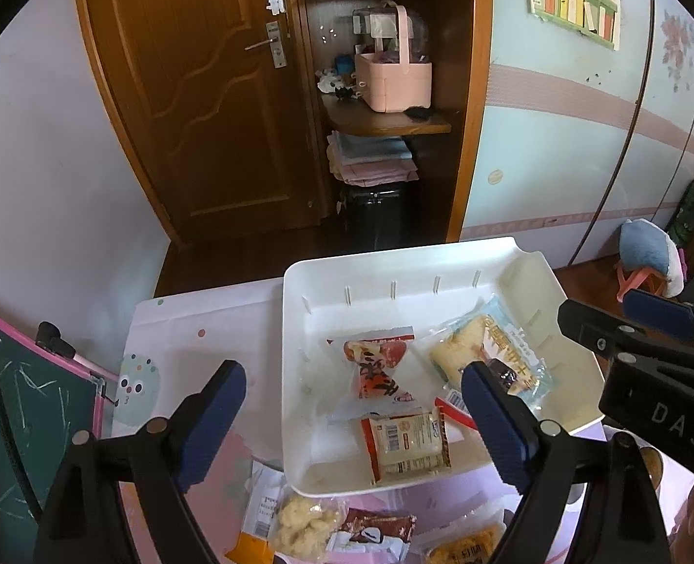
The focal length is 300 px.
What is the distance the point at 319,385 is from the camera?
0.334 metres

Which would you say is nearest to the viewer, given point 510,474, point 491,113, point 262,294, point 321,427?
point 510,474

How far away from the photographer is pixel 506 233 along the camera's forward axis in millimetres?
969

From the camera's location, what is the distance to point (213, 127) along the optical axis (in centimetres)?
105.0

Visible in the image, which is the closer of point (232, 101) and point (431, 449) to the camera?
point (431, 449)

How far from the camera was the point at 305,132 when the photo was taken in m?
1.140

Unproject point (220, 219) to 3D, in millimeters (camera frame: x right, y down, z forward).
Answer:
(-647, -321, 1411)

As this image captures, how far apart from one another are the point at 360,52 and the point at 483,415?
123.3cm

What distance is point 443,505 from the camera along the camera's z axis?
0.772ft

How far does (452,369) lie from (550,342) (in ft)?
0.446

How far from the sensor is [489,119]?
2.026 ft

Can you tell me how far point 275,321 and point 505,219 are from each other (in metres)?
0.864

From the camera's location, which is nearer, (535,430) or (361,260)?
(535,430)

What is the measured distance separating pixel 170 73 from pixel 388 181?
983 mm

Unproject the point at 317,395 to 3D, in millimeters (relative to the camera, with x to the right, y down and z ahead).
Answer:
(-35, 130, 327)

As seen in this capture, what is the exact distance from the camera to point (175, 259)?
1437mm

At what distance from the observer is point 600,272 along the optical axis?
1.207 m

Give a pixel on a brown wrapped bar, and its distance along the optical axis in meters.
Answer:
[376,532], 0.209 meters

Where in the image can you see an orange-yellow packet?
(464, 554)
